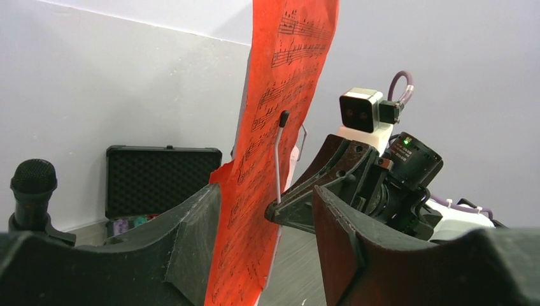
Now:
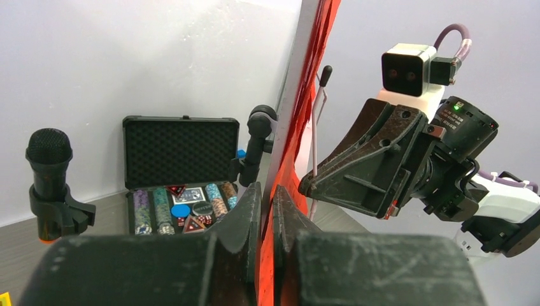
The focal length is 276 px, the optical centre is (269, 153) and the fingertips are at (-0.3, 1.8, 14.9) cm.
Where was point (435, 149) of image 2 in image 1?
[390, 178]
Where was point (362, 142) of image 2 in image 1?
[322, 173]
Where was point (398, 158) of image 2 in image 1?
[353, 187]
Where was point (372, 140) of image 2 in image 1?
[331, 171]
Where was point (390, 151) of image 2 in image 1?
[346, 181]
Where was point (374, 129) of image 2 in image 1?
[333, 161]
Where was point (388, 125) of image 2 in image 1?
[344, 158]
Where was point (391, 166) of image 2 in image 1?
[348, 194]
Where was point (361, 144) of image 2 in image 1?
[321, 174]
